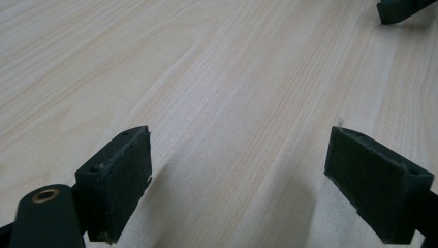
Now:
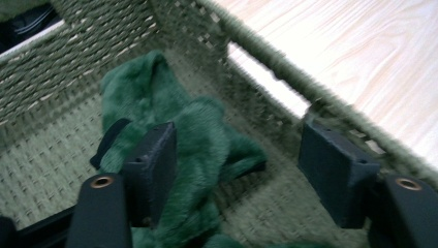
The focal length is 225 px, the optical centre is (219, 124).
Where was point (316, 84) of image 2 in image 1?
moved
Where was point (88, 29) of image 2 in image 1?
out of view
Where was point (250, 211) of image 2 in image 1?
out of view
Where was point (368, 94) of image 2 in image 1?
hidden
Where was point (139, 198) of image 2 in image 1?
on the gripper
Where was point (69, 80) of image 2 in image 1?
out of view
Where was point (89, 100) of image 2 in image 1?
out of view
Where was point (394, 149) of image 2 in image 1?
moved
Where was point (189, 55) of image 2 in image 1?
out of view
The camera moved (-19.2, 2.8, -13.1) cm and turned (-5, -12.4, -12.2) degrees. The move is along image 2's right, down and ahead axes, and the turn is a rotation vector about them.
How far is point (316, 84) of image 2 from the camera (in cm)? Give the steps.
Match in image 1: it moved, so can't triangulate
Depth ≈ 12.5 cm
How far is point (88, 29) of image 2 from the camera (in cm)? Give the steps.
Match in image 1: out of view, so can't triangulate
Depth ≈ 24.6 cm
